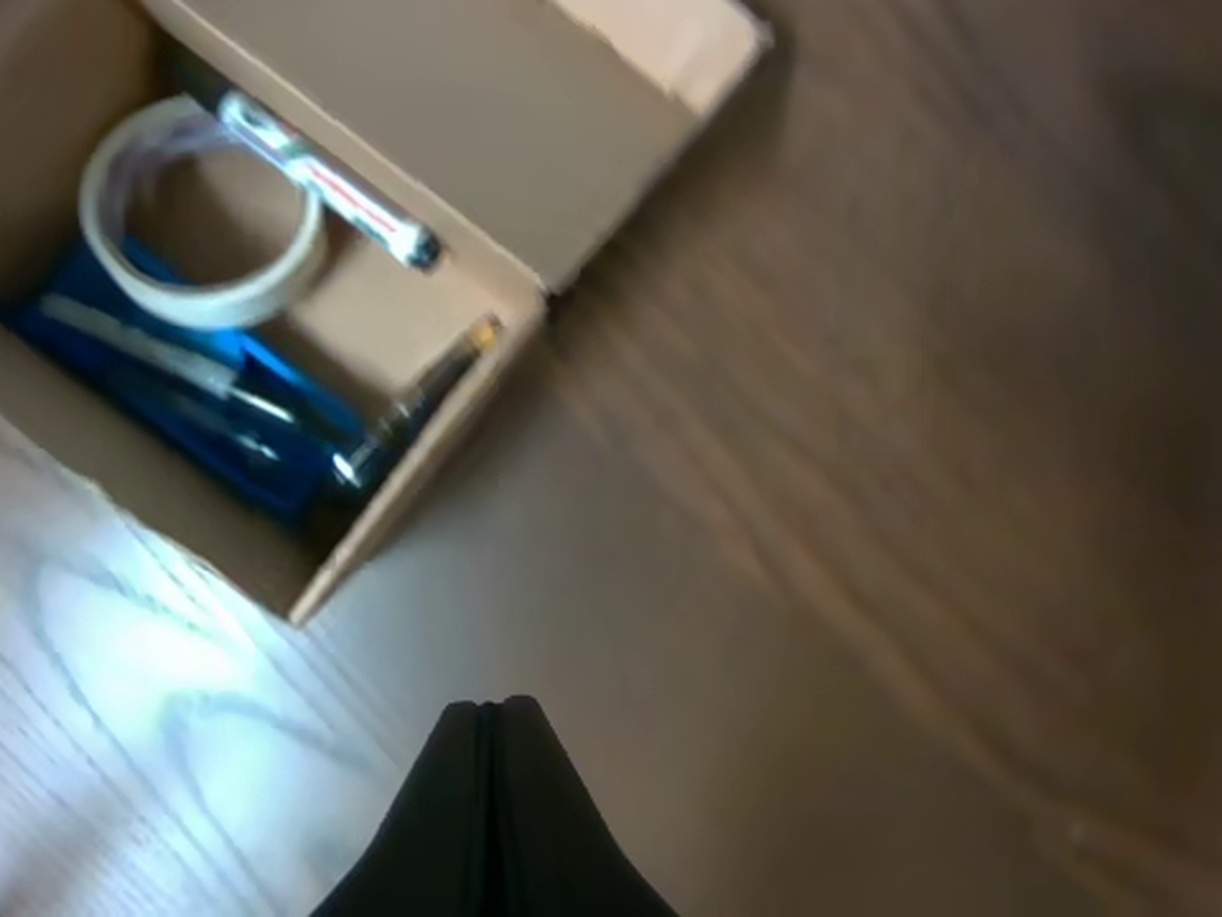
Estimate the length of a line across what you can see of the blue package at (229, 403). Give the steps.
Real size ≈ 14.8 cm
Edges: (53, 274), (329, 476)
Apparent size = √((329 - 53)² + (476 - 274)²) = 342 px
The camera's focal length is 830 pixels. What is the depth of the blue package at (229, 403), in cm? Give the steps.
Distance = focal length × real size / apparent size = 830 × 14.8 / 342 = 35.9 cm
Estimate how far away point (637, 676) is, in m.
0.360
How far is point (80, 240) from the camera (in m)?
0.351
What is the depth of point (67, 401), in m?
0.308
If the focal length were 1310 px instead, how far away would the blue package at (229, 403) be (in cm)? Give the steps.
Distance = focal length × real size / apparent size = 1310 × 14.8 / 342 = 56.7 cm
